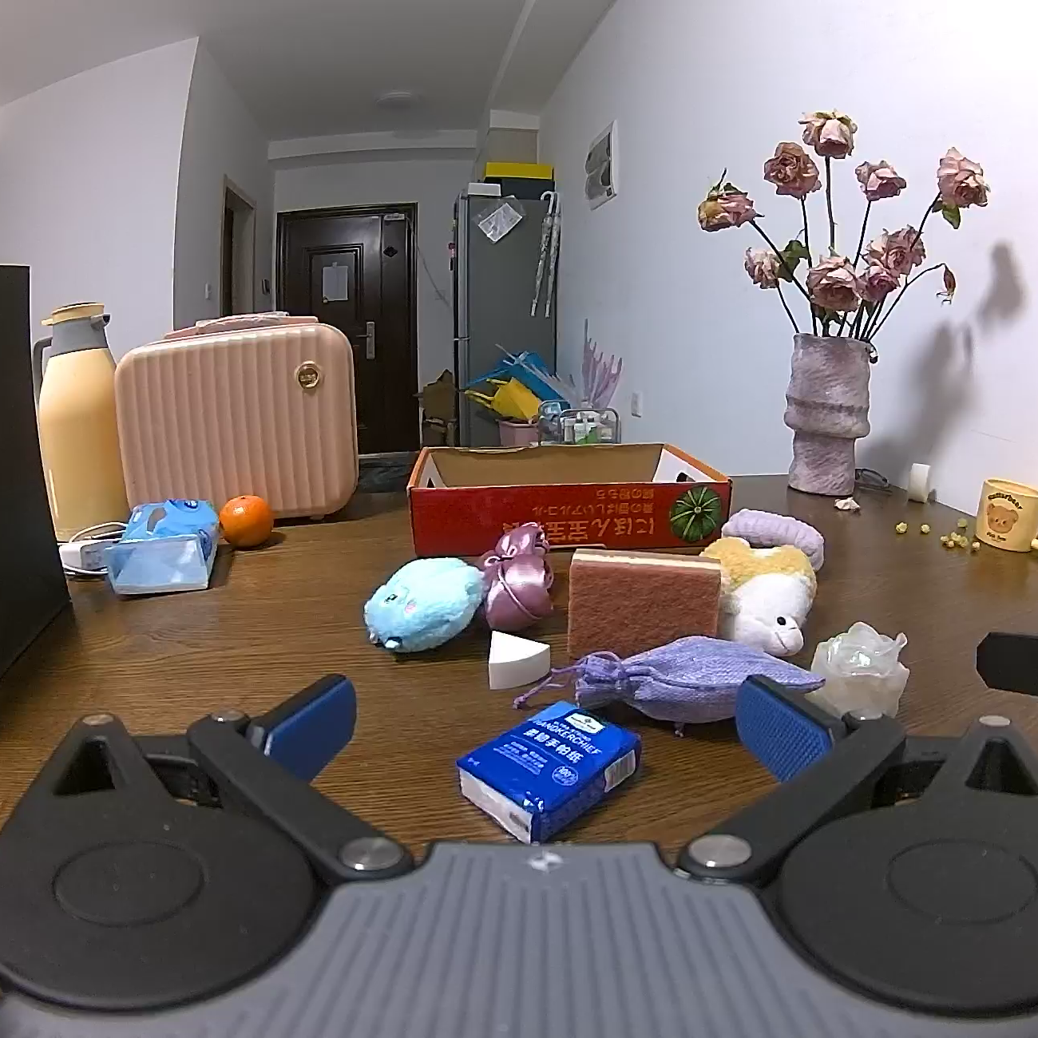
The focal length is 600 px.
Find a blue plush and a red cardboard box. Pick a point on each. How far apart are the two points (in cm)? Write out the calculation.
Blue plush: pixel (423, 602), depth ≈ 38.5 cm
Red cardboard box: pixel (568, 511), depth ≈ 57.2 cm
Offset across the image ≈ 12.0 cm
Depth offset = 57.2 - 38.5 = 18.7 cm
Straight-line distance = √(offset across the image² + depth offset²) = √(12.0² + 18.7²) = 22.2 cm
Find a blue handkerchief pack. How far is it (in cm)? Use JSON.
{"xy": [551, 766], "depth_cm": 25.2}
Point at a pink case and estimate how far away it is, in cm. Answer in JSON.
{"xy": [235, 416], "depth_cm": 60.6}
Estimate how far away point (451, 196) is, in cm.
425.3
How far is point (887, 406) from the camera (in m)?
0.919
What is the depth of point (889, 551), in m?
0.596
